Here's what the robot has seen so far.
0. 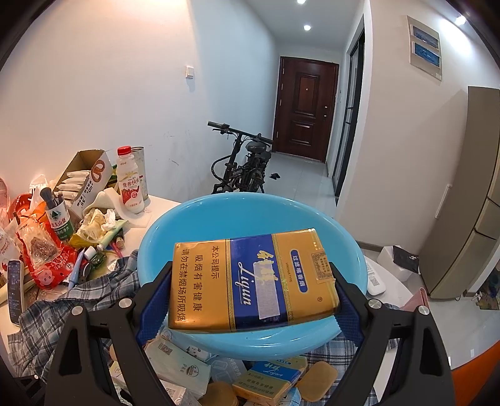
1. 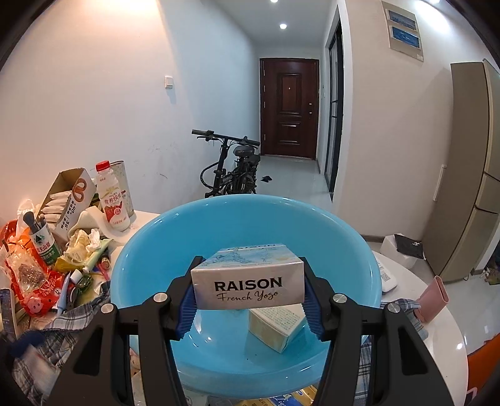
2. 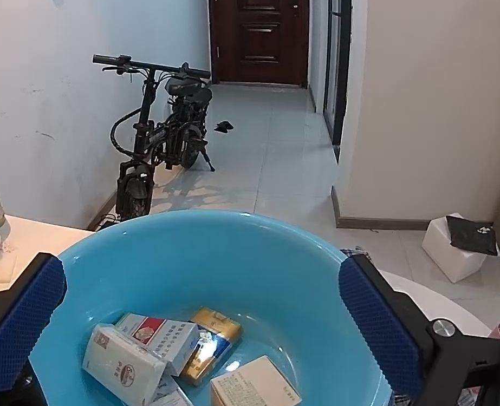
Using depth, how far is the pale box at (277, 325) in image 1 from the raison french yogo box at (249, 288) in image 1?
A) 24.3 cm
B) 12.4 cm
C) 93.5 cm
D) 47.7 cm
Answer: B
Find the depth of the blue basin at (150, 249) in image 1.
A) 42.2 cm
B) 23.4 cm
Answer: B
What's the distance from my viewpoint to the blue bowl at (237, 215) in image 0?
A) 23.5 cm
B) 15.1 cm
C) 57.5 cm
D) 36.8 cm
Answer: D
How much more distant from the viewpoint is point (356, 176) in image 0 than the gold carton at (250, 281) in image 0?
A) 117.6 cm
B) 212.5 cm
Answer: A
